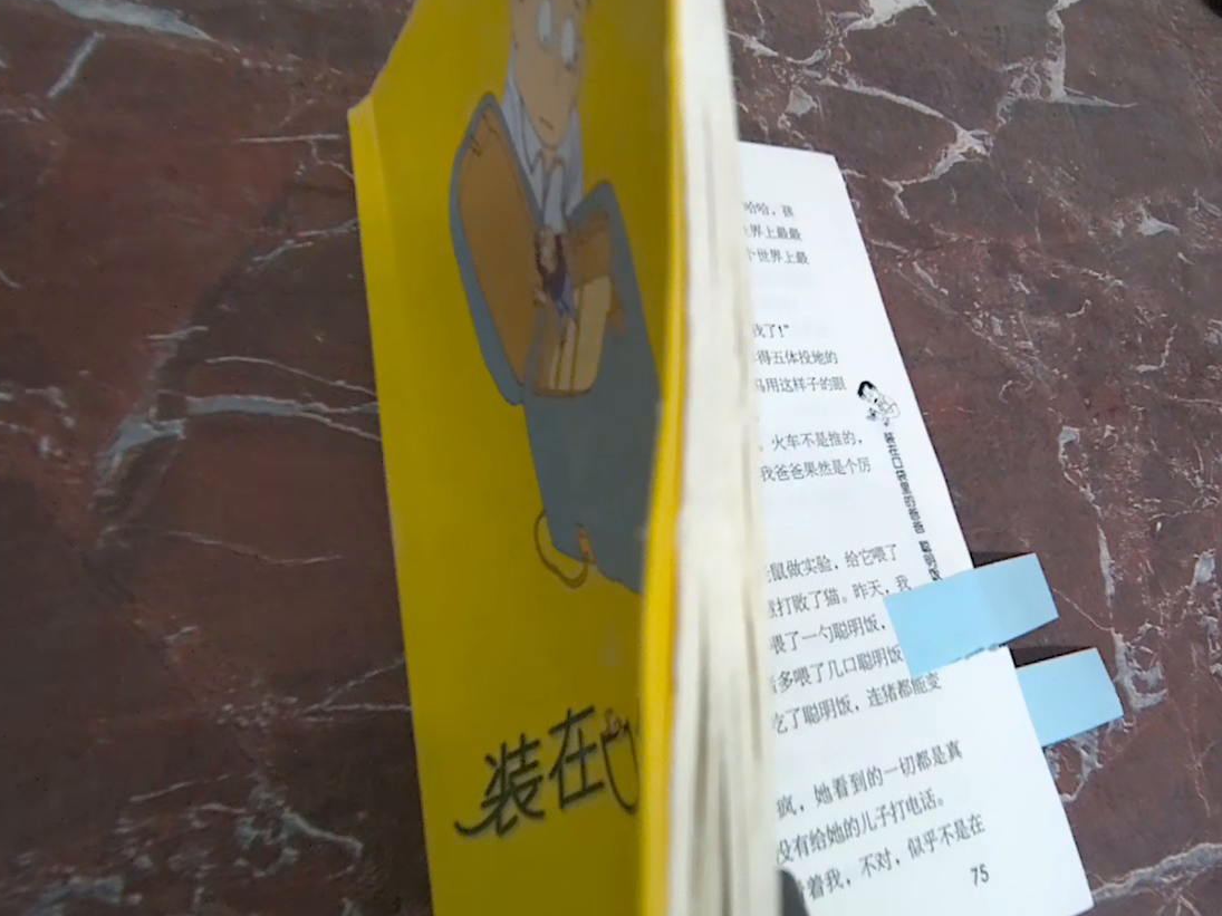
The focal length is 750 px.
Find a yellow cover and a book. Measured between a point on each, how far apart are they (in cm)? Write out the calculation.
Yellow cover: pixel (517, 132), depth ≈ 12.6 cm
Book: pixel (569, 364), depth ≈ 11.5 cm
Difference across the image ≈ 4.0 cm
Depth difference = 12.6 − 11.5 = 1.1 cm
Total distance = √(difference across the image² + depth difference²) = √(4.0² + 1.1²) = 4.1 cm
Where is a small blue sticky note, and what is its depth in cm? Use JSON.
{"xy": [985, 606], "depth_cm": 20.0}
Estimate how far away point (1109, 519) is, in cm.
25.0
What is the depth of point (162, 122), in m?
0.184
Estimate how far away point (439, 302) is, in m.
0.156
